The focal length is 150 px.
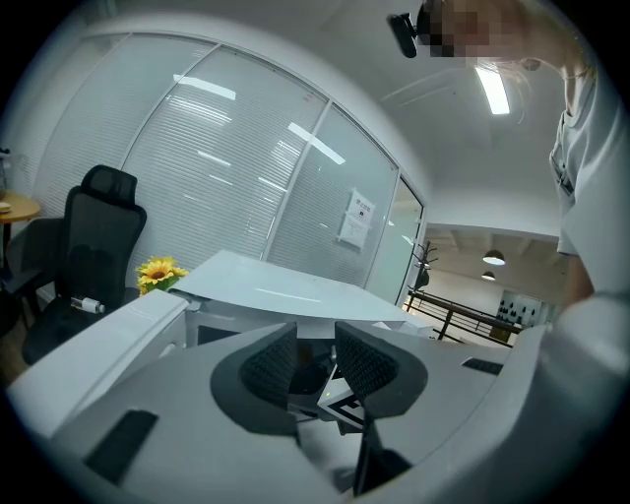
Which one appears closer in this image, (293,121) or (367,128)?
(293,121)

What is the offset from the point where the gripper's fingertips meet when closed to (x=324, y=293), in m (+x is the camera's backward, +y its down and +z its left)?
(-0.163, 0.027, -0.008)

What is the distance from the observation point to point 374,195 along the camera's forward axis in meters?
1.351

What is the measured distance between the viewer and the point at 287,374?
91mm

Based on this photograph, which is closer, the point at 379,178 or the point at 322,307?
the point at 322,307

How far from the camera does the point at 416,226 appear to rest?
6.430 ft

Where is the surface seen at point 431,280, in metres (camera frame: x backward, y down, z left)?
(-3.512, 0.812, -3.242)

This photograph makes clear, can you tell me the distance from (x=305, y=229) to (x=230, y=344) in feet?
3.275

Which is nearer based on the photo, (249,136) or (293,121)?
(249,136)

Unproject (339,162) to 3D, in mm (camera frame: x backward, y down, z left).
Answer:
(-1101, -722, -189)

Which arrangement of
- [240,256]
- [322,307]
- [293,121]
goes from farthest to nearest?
[293,121] → [240,256] → [322,307]

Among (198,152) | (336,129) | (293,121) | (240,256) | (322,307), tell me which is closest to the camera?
(322,307)

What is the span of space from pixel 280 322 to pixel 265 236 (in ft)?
2.747

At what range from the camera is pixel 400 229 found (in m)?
1.722

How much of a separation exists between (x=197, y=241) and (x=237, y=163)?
20.31 inches

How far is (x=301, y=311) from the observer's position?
0.530 feet

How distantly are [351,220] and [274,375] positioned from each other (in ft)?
4.134

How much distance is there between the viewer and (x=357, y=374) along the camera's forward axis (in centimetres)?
7.4

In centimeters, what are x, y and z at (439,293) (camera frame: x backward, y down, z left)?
(-323.7, 115.1, -332.2)

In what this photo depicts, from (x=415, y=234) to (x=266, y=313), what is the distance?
241.4 cm

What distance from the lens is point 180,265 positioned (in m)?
0.683

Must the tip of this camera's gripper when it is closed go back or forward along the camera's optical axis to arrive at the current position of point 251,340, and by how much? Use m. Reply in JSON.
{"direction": "back", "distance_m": 0.033}

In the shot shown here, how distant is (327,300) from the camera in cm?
23.4

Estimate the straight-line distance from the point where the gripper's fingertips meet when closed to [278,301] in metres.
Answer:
0.077

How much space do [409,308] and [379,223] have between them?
4.173 ft

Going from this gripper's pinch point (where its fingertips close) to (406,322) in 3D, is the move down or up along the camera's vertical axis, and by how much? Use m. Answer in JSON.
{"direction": "down", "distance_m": 0.082}

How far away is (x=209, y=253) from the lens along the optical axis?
2.501ft
